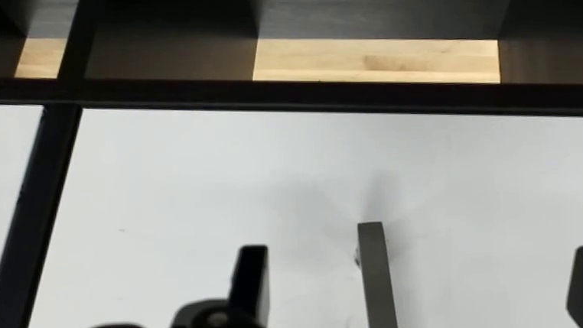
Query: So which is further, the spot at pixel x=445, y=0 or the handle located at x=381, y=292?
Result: spot at pixel x=445, y=0
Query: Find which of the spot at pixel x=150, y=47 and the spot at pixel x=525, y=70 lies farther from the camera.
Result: spot at pixel x=525, y=70
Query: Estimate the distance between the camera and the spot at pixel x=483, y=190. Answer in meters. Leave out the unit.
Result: 0.278
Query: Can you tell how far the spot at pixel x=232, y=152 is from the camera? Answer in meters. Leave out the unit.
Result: 0.303
